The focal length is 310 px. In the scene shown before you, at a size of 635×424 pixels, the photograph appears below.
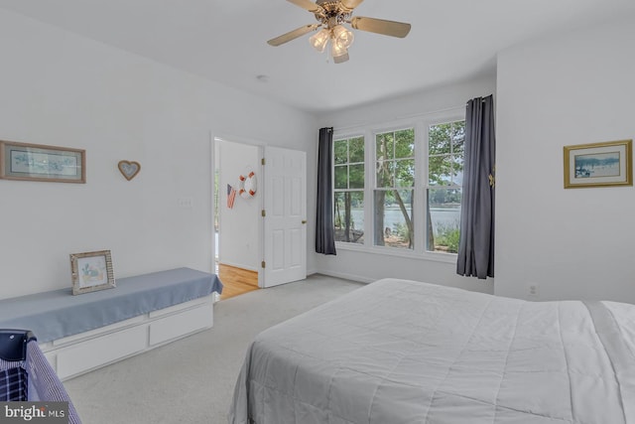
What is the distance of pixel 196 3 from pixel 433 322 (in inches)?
105

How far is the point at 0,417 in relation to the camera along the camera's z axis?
0.69 meters

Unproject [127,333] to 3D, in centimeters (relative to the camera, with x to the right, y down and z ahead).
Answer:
(-153, 97, 248)

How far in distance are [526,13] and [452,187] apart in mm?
1997

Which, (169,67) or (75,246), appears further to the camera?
(169,67)

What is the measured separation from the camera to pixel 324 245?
5.08 m

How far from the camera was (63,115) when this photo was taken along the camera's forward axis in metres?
2.66

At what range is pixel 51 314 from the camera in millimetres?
2084

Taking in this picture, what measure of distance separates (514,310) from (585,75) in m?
2.33

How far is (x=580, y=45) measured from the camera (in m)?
2.68

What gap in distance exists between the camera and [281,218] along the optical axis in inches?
181

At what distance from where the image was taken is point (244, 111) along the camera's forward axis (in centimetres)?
415

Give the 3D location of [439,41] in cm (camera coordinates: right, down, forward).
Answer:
(110, -155, 280)

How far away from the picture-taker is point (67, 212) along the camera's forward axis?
8.84 feet

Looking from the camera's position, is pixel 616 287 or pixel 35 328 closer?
pixel 35 328

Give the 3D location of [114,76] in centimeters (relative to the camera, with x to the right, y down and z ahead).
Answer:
(-195, -130, 296)

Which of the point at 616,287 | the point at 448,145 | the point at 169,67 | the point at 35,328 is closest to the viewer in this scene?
the point at 35,328

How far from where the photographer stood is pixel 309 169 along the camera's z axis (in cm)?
522

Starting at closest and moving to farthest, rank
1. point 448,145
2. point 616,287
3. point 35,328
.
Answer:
point 35,328, point 616,287, point 448,145

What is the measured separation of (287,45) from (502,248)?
9.48 feet

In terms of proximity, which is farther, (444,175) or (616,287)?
(444,175)

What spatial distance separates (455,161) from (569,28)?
1.65 meters

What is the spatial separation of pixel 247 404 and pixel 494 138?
11.6 ft
